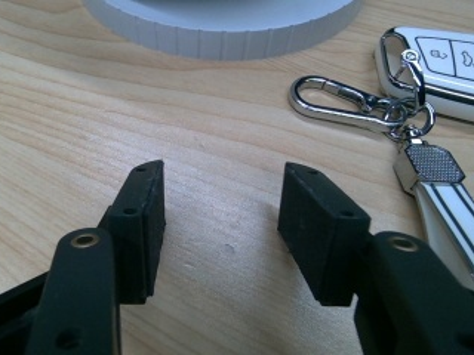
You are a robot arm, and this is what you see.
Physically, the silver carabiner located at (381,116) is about 4.5 cm in length.
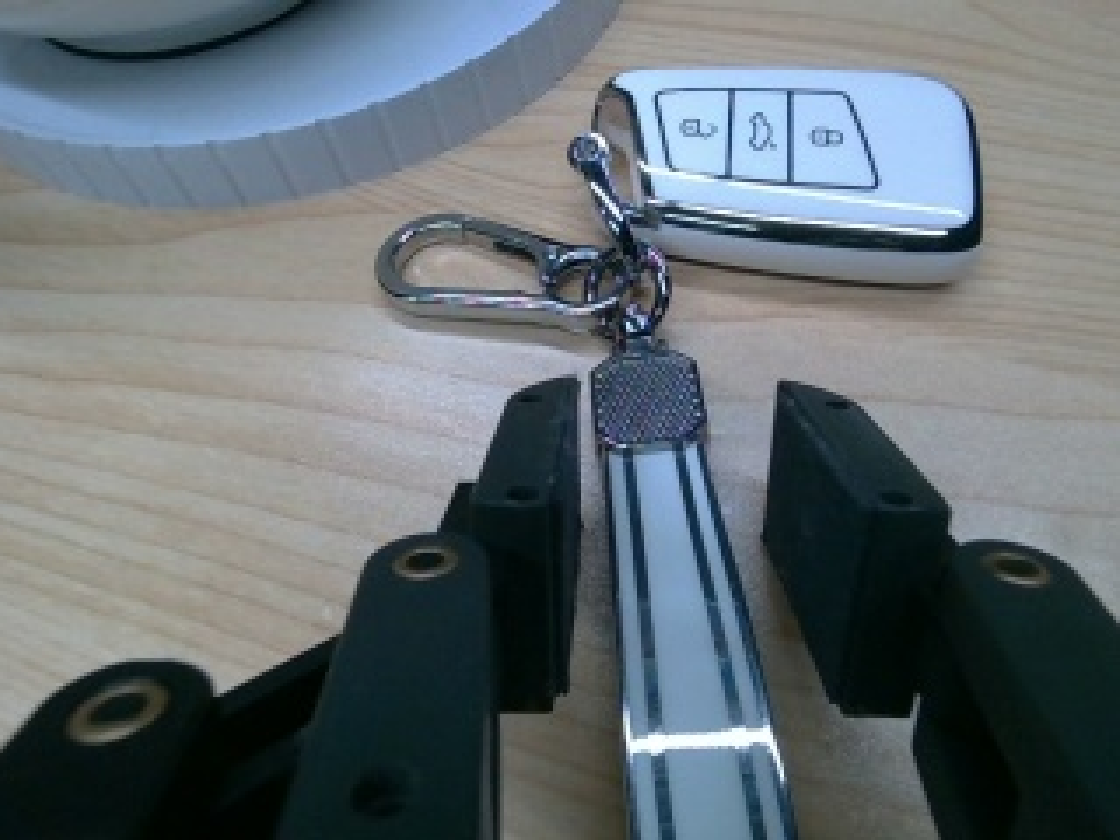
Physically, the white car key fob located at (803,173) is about 5.7 cm in length.
